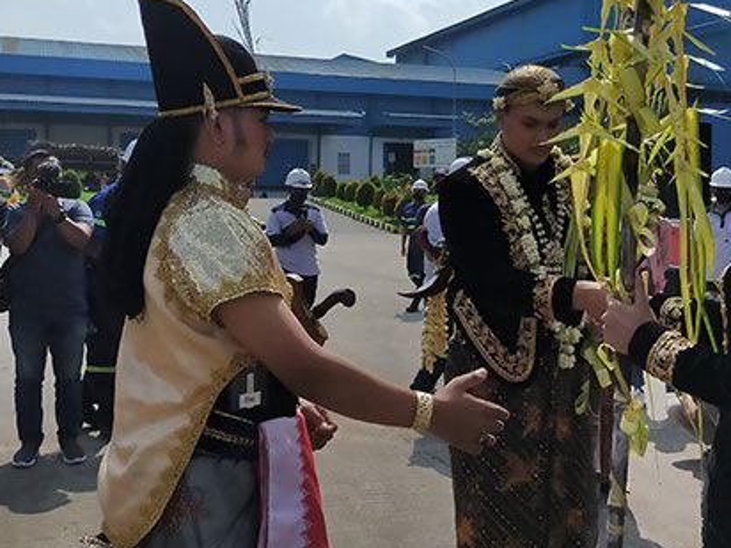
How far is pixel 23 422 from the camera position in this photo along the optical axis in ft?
18.3

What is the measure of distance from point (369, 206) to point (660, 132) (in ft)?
92.6

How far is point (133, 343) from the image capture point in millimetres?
2043

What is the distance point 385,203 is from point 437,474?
21291 millimetres

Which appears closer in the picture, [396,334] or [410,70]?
[396,334]

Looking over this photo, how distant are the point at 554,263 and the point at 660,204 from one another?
56 centimetres

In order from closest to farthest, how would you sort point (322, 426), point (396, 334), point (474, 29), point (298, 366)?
point (298, 366) < point (322, 426) < point (396, 334) < point (474, 29)

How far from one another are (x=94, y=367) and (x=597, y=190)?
194 inches

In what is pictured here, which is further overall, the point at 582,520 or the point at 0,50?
the point at 0,50

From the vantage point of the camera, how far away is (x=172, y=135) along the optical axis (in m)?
2.00

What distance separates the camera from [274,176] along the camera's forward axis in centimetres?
4702

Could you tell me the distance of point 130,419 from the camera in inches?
79.5

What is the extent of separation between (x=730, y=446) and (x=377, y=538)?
2.81 m

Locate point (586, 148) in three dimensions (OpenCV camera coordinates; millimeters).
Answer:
(532, -304, 2209)

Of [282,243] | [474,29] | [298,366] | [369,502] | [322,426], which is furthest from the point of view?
[474,29]

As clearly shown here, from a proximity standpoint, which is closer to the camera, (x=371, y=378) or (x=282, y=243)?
(x=371, y=378)

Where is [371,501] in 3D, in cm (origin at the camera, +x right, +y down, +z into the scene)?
(3, 123, 503)

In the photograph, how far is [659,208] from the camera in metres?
2.22

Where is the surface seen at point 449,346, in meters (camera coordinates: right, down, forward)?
(0.27, 0.23, 2.99)

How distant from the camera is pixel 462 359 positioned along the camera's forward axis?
2.89 metres

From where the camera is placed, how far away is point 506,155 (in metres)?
2.87

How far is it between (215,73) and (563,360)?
1343mm

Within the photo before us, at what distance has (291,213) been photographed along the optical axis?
8777mm
